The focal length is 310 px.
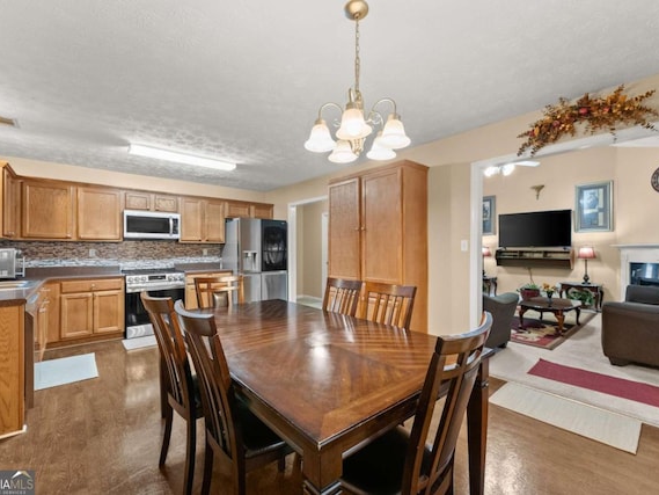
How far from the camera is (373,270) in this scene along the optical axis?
326 cm

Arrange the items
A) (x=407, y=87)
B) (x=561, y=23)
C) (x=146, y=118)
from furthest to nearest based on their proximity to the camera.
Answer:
(x=146, y=118)
(x=407, y=87)
(x=561, y=23)

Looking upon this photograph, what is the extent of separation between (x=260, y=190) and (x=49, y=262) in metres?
3.32

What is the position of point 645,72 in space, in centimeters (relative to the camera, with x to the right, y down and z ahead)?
(212, -117, 206)

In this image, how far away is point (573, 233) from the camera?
5.99m

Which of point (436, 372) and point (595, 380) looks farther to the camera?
point (595, 380)

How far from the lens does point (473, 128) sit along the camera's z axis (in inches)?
119

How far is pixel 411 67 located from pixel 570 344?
3.85 metres

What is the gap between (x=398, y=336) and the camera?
1686mm

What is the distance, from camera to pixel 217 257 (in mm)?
5689

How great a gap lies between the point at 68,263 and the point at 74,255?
0.42 ft

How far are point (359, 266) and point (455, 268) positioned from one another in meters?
1.00

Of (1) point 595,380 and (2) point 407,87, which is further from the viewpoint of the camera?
(1) point 595,380

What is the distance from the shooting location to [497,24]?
5.33 feet

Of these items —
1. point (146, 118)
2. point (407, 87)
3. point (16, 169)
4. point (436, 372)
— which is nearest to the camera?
point (436, 372)

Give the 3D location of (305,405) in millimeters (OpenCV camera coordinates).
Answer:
(-75, 492, 968)

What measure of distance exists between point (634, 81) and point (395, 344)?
2525 millimetres

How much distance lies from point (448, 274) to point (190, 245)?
4.26m

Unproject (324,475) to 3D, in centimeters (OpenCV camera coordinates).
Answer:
(-1, 59, 81)

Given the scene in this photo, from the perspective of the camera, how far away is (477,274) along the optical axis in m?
3.10

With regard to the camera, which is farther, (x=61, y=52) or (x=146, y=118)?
(x=146, y=118)

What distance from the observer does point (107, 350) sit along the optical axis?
12.2 feet

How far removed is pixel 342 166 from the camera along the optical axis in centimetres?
442
